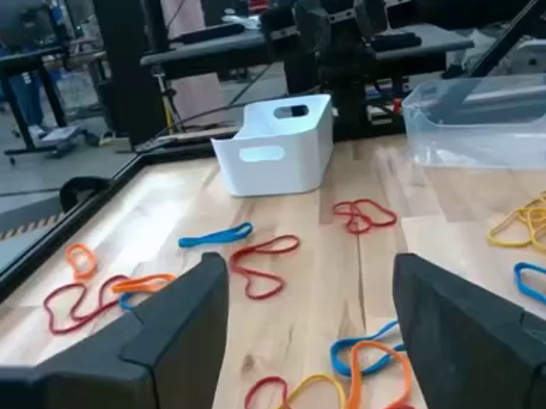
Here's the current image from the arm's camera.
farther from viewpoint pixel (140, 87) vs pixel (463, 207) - Pixel (140, 87).
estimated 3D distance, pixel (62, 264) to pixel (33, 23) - 4.227 meters.
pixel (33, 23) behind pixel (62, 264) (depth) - 3.408 meters.
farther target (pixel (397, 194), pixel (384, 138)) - Pixel (384, 138).
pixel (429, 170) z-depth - 0.573 meters.
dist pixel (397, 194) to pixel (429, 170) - 0.077 meters.
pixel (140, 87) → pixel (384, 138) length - 3.160 meters.
